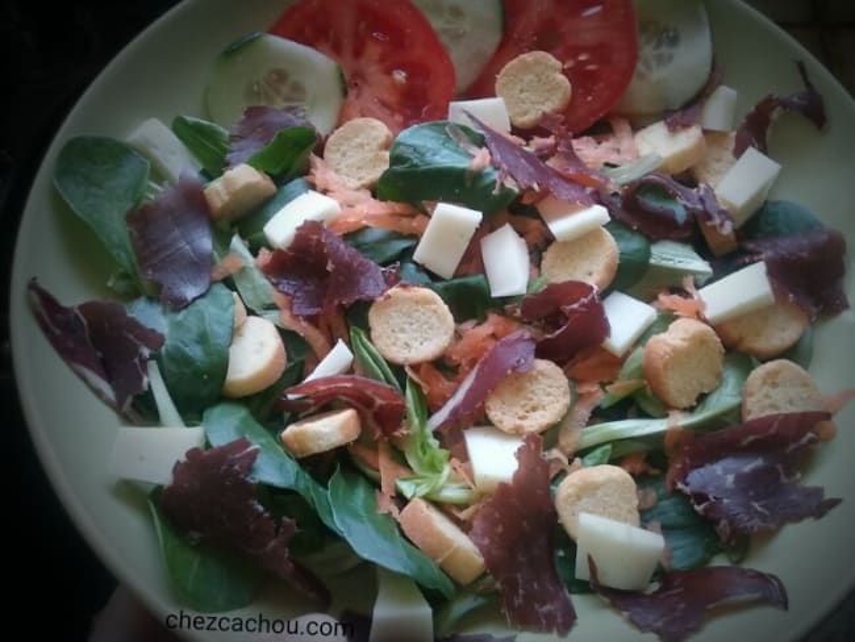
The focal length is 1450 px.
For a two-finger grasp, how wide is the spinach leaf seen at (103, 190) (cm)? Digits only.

2.5

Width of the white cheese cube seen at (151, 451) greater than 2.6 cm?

no

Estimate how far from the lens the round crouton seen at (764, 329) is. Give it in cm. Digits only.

42.4

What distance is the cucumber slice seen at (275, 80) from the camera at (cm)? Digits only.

44.2

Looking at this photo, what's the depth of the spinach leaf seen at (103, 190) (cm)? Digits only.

41.6

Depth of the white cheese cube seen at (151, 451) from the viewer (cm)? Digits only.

38.6

